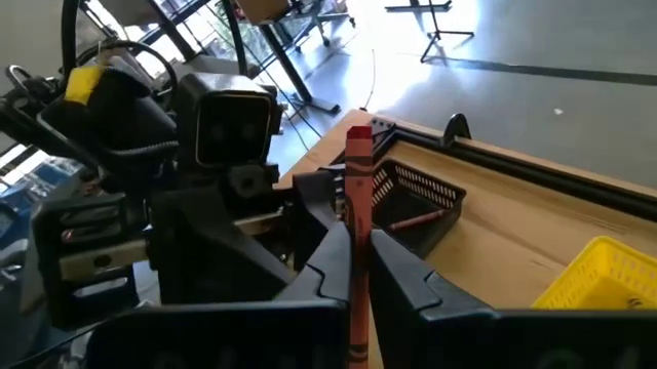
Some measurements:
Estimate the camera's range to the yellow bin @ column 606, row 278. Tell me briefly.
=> About 34.8 centimeters.
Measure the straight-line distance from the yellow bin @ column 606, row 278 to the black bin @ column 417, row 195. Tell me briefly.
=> Straight line: 25.6 centimeters.
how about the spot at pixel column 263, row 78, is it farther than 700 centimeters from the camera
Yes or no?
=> No.
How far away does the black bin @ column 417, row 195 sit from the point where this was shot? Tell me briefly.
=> Its depth is about 53.5 centimeters.
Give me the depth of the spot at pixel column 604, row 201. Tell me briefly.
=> The camera is 40.3 centimeters from the spot at pixel column 604, row 201.
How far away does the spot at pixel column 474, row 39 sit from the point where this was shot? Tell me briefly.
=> 229.3 centimeters or so.
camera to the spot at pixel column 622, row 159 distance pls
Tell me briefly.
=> 130.3 centimeters, roughly.
